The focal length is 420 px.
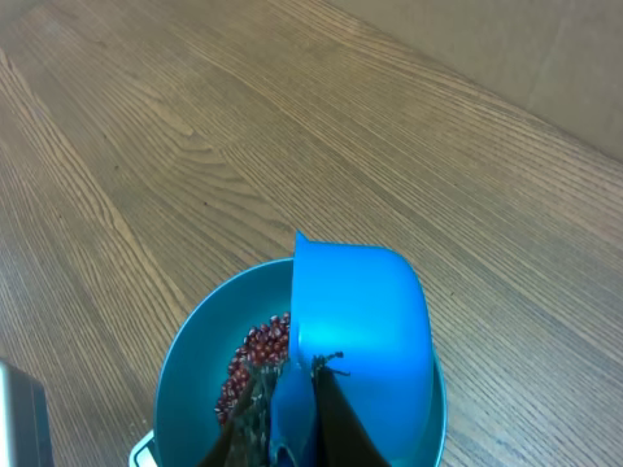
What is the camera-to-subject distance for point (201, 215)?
1.421 feet

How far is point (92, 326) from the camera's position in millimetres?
395

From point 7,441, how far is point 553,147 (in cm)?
44.6

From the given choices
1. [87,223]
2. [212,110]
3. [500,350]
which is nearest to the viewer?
[500,350]

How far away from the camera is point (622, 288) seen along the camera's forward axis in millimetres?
329

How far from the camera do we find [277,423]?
6.6cm

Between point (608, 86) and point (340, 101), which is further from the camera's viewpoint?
point (340, 101)

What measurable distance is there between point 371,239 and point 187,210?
194mm

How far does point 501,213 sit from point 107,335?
377 mm

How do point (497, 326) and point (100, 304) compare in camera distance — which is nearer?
point (497, 326)

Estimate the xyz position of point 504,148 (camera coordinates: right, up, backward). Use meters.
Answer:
(0.186, 0.082, -0.408)

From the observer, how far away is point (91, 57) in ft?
1.976

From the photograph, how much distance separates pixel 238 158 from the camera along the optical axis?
461 millimetres

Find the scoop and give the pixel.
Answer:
(361, 326)

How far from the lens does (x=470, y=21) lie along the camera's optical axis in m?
0.410

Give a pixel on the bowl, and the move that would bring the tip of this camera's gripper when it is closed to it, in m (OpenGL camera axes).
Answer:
[182, 382], offset (-0.082, -0.061, -0.174)

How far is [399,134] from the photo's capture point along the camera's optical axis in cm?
43.8

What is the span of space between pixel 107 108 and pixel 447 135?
0.425m

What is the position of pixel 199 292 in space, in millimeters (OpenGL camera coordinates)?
(-105, -55, -392)
